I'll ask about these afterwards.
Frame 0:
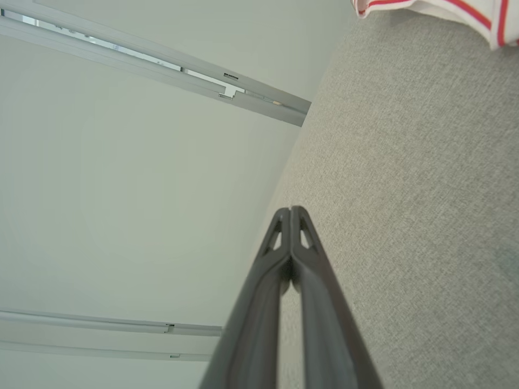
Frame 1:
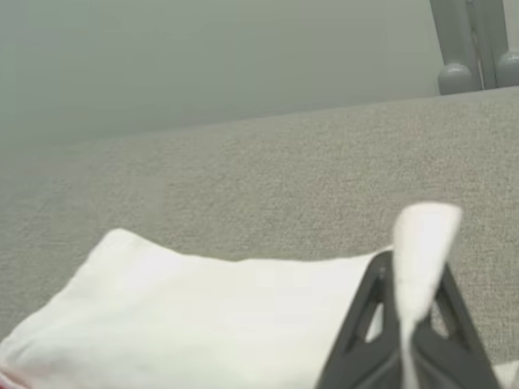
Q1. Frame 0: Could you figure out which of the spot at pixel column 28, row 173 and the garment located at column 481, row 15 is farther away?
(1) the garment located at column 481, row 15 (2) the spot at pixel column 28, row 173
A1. 2

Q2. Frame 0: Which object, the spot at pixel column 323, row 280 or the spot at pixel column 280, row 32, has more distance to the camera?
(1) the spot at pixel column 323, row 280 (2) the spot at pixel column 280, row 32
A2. 2

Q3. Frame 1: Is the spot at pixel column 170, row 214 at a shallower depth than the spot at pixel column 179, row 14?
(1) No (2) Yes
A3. 2

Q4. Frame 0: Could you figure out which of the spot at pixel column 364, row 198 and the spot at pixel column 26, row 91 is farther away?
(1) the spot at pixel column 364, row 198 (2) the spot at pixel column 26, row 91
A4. 2

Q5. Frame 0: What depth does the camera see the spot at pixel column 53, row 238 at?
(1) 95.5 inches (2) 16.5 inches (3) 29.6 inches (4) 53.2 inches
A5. 3

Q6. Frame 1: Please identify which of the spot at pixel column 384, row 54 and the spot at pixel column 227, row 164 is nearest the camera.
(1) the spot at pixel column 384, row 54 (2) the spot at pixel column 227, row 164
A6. 2

